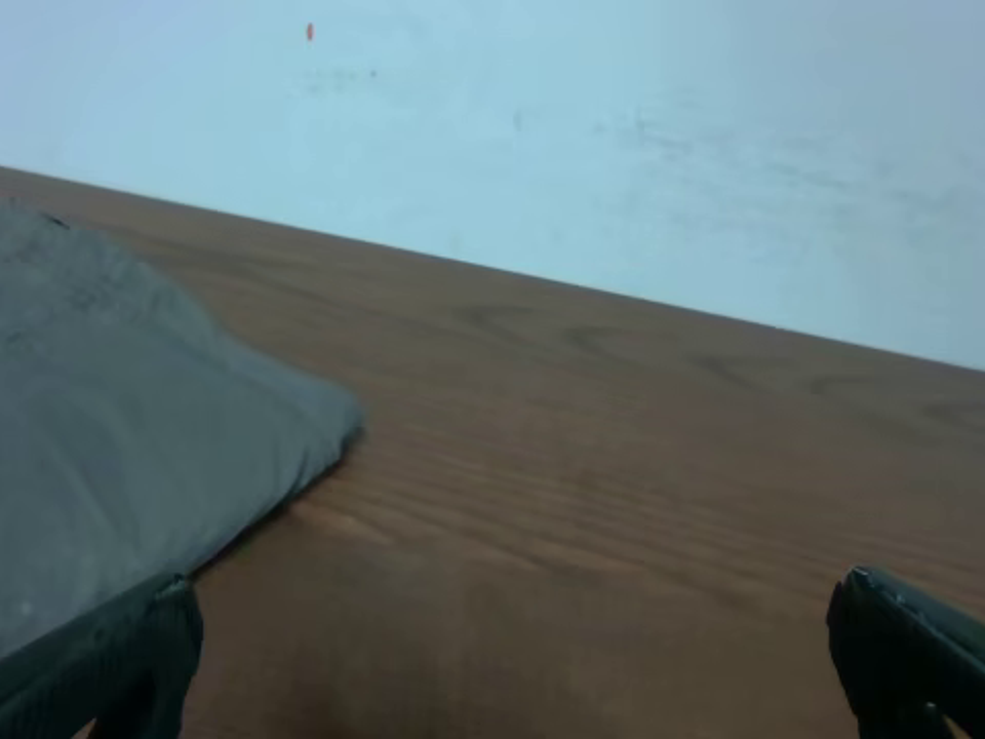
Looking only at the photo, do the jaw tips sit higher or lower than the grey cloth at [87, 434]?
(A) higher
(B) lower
(B)
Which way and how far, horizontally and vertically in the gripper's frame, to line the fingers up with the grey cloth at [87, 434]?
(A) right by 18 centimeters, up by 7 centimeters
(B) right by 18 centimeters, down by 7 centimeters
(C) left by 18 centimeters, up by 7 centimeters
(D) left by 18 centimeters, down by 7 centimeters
(D)
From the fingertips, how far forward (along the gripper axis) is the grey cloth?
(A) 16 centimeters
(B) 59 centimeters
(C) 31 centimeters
(A)
